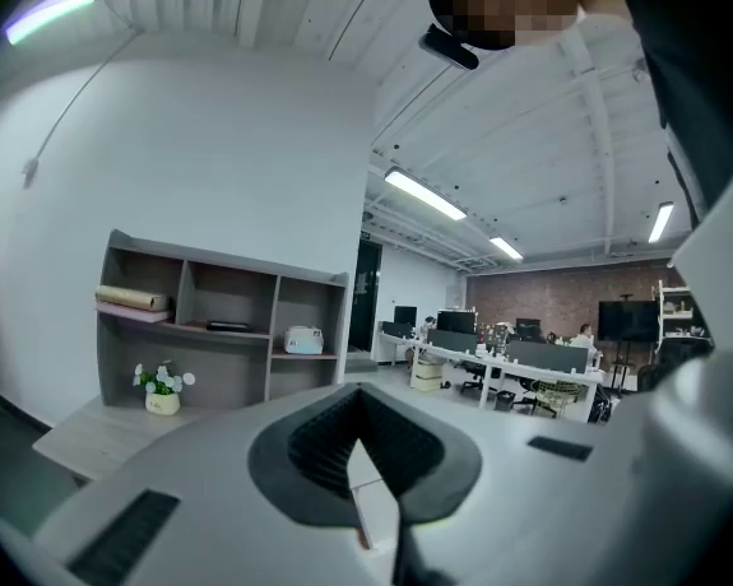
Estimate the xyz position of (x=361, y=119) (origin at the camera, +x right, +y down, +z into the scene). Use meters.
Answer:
(-0.015, -1.004, 0.877)

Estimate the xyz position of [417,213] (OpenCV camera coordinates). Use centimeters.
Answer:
(79.3, -122.7, 278.8)

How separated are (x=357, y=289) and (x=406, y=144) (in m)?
2.775

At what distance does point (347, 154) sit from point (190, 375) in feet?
3.834

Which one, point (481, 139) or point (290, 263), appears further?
point (481, 139)

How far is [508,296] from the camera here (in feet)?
12.593

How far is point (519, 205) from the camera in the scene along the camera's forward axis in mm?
2097

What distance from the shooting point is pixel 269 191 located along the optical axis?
643mm

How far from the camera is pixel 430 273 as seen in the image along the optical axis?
426.9 cm

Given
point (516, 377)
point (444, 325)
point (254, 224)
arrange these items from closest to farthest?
point (254, 224), point (444, 325), point (516, 377)

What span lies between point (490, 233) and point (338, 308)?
10.745ft

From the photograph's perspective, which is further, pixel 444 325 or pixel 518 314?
pixel 518 314

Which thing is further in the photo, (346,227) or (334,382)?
(346,227)

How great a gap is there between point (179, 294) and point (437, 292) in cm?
452.5

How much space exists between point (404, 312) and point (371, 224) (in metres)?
1.658

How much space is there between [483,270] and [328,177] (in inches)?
184.39

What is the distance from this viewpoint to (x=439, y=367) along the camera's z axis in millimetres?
2642

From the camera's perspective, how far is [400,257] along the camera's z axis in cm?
388.6

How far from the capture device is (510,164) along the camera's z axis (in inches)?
59.11

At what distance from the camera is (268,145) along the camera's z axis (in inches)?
24.74

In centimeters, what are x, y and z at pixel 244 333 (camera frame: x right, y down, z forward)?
(-37.4, 12.4, 51.4)

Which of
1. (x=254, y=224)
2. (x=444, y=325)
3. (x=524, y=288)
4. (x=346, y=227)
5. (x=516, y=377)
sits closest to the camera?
(x=254, y=224)

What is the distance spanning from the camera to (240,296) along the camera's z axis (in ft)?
1.965
